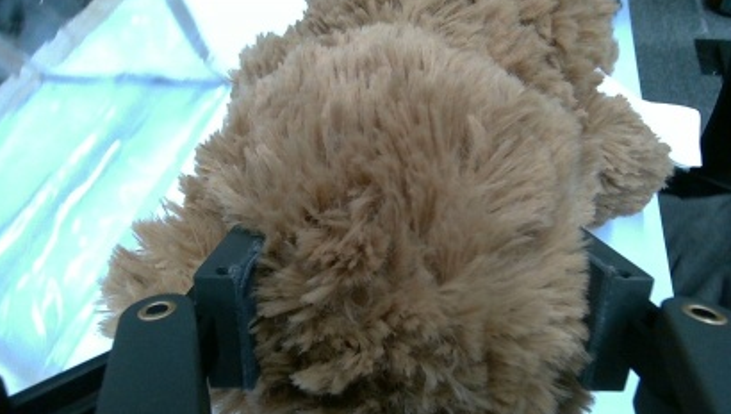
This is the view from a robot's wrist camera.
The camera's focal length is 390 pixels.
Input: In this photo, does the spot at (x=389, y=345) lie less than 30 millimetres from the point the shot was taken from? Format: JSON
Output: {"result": false}
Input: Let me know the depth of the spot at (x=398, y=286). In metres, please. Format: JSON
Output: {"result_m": 0.073}
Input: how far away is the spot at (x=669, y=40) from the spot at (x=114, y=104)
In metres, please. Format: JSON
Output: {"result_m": 1.521}
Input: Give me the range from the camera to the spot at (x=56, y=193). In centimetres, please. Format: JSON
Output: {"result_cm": 28.1}
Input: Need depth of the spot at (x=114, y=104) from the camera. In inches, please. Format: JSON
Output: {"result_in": 13.0}
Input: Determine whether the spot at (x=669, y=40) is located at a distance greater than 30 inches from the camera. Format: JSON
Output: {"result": true}
